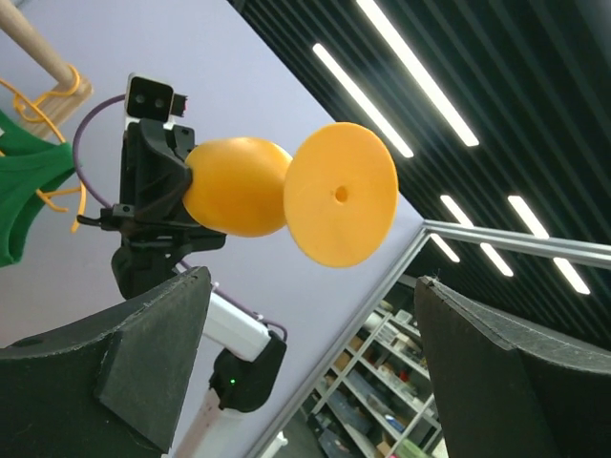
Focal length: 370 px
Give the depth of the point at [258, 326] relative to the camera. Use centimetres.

About 55.0 centimetres from the camera.

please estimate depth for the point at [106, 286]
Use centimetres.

79.5 centimetres from the camera.

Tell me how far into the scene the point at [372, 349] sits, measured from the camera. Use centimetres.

497.2 centimetres from the camera.

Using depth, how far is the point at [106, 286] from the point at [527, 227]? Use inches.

Roughly 115.3 inches in a straight line.

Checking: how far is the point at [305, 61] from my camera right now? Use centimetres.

Its depth is about 306.8 centimetres.

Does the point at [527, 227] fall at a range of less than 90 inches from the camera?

no

